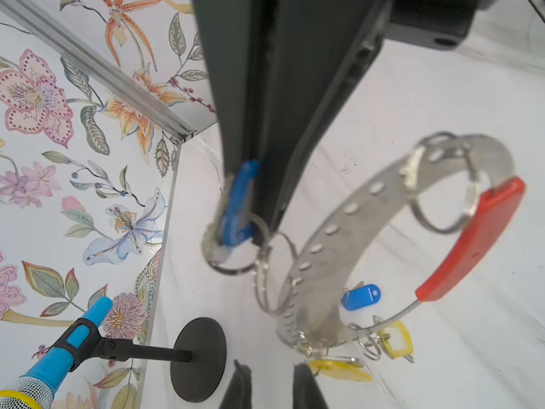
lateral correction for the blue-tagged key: Right
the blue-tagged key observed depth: 392 millimetres
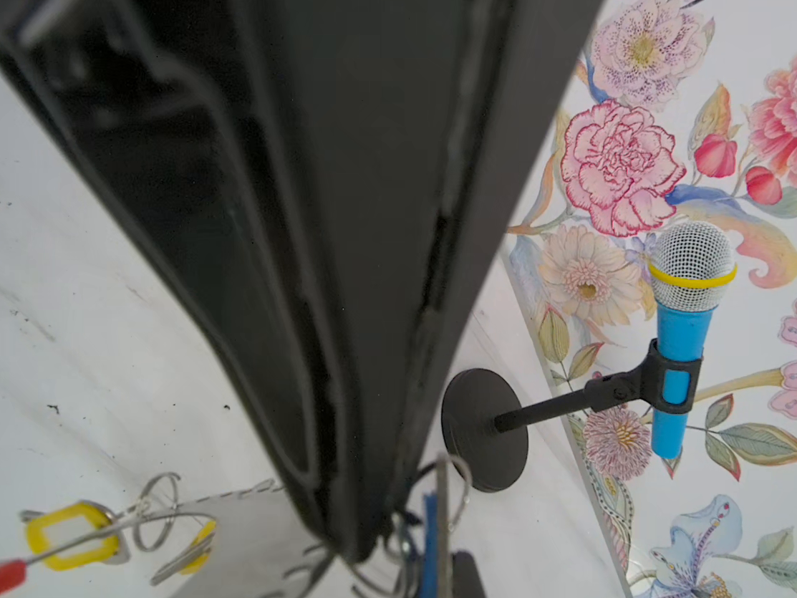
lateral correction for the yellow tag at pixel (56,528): Left
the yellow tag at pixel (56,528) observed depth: 253 millimetres
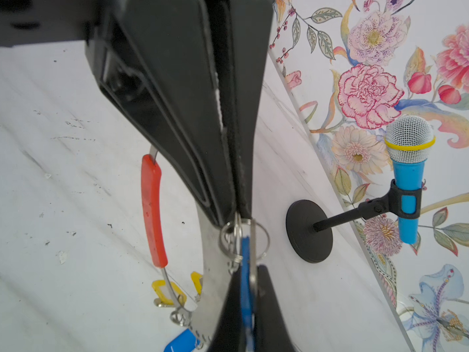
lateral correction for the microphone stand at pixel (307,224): Right
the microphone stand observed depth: 448 millimetres
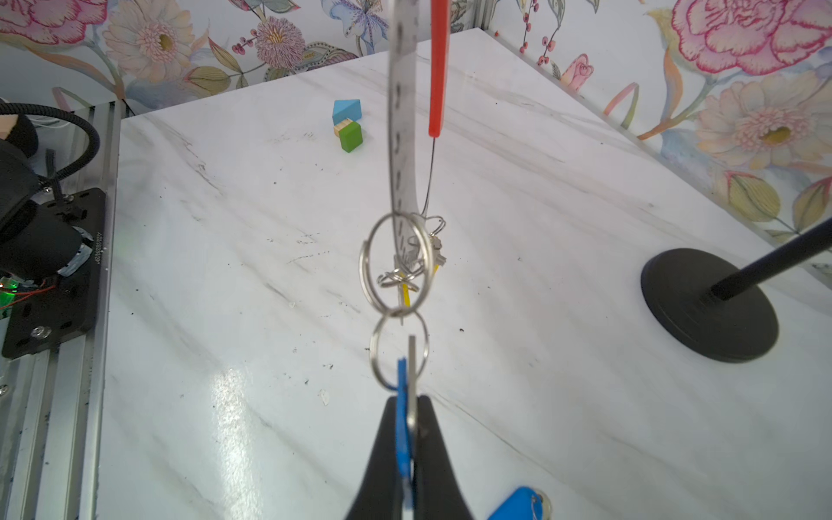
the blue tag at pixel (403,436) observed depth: 69 millimetres
